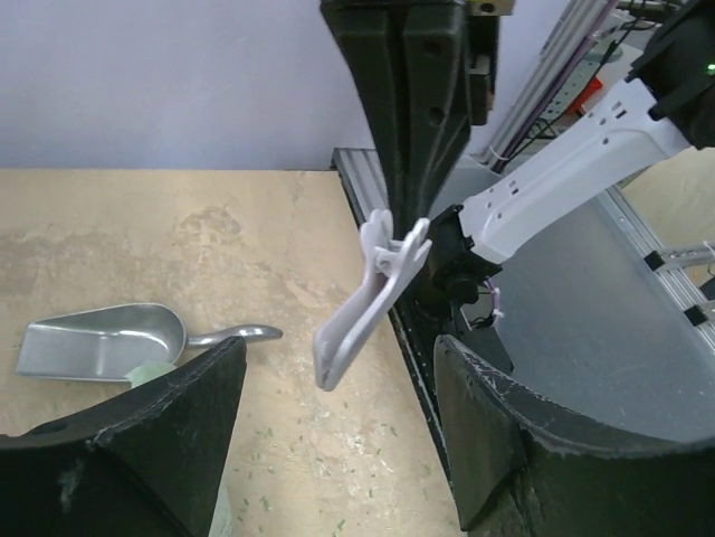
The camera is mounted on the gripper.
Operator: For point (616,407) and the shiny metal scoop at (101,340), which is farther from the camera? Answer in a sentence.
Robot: Point (616,407) is further away.
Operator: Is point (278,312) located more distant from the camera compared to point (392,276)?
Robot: yes
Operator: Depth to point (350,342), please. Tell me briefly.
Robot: Close to 14.5 cm.
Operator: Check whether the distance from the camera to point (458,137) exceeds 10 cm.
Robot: yes
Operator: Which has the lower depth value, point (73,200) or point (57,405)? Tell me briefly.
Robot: Closer: point (57,405)
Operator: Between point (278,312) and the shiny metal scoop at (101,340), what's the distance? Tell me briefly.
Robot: Estimated: 18.4 cm.
